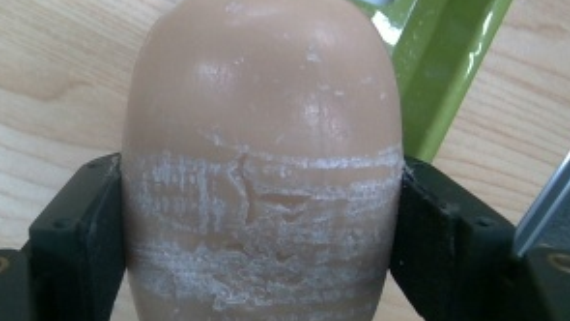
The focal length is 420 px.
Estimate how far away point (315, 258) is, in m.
0.072
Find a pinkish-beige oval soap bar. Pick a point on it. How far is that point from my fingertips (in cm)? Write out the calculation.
Where the fingertips would meet: pixel (262, 194), depth: about 11.2 cm
Pinkish-beige oval soap bar: pixel (261, 155), depth: about 6.5 cm
Forward = object depth - fingertip depth = 6.5 - 11.2 = -4.7 cm
Right of the fingertips: about -0.4 cm
Down from the fingertips: about -0.9 cm
Straight-line distance = sqrt(forward^2 + right^2 + down^2) = sqrt((-4.7)^2 + (-0.4)^2 + (-0.9)^2) = 4.8 cm
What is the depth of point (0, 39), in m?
0.151
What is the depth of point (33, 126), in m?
0.160
